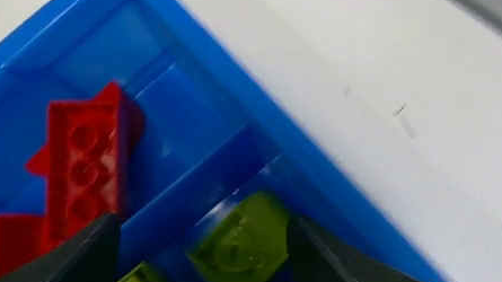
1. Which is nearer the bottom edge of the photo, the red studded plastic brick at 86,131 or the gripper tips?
the gripper tips
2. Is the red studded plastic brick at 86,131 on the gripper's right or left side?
left
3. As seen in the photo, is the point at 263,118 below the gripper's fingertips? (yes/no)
no
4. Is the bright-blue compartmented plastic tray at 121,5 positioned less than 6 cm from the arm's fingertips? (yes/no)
no
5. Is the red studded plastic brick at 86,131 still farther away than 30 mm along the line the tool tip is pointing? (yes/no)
yes
